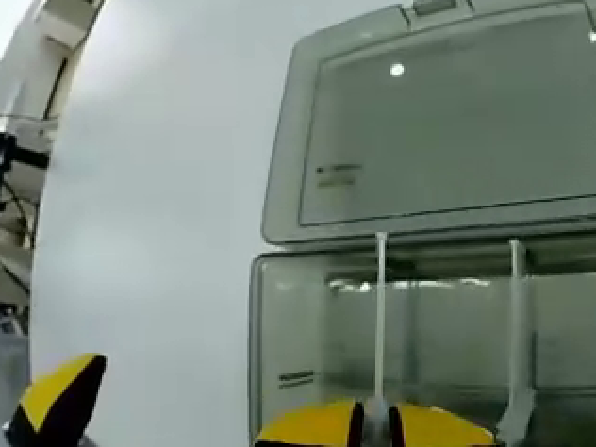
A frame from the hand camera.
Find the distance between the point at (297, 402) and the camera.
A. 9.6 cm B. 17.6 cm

B

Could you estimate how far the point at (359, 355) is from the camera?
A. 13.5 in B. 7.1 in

B

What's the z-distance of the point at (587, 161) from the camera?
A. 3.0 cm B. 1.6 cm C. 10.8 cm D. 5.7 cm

C

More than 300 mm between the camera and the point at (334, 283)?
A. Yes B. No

B

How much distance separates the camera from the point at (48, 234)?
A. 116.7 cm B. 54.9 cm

B

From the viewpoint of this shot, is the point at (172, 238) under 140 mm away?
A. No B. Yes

A

